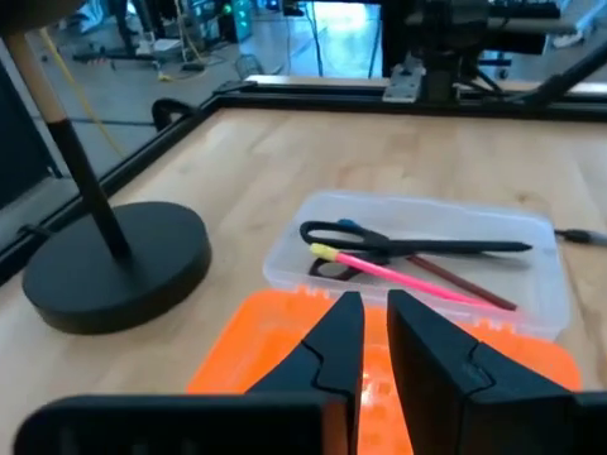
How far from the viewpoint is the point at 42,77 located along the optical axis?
29.0 cm

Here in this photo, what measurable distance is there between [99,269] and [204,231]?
0.092 m

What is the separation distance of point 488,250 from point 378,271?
10.2cm

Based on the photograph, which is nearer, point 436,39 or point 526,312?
point 526,312

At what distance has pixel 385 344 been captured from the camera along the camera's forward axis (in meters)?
0.289

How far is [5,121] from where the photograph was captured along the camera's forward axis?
7.176 ft

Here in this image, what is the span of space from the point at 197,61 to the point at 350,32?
57.41 inches

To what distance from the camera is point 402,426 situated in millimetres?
244

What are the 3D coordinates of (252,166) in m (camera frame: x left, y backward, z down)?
(0.067, -0.550, -0.081)

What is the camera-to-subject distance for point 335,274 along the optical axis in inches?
13.78

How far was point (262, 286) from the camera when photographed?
1.188 feet

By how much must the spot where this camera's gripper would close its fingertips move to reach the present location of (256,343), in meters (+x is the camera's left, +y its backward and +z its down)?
(0.052, -0.194, 0.064)

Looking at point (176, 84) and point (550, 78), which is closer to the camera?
point (550, 78)

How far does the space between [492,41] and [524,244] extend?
2.060 ft

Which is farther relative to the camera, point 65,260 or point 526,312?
point 65,260

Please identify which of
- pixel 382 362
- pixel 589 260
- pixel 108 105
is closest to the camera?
pixel 382 362

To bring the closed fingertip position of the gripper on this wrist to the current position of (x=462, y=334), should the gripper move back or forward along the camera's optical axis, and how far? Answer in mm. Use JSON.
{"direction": "back", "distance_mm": 32}

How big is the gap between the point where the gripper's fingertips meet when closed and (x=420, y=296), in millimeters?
218

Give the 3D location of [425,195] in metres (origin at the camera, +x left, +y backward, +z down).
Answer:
(-0.137, -0.451, -0.036)

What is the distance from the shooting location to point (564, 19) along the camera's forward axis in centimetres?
77.9

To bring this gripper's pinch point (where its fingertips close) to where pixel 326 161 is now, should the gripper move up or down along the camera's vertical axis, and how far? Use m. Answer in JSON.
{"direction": "up", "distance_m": 0.107}

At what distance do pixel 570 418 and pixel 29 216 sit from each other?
257.3cm

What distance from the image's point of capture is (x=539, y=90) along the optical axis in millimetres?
576

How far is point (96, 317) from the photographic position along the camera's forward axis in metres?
0.326

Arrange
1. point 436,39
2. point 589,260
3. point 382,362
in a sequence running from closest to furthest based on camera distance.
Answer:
point 382,362 → point 589,260 → point 436,39

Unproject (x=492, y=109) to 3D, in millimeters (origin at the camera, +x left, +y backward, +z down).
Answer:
(-284, -595, -177)

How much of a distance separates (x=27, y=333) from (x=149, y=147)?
313mm
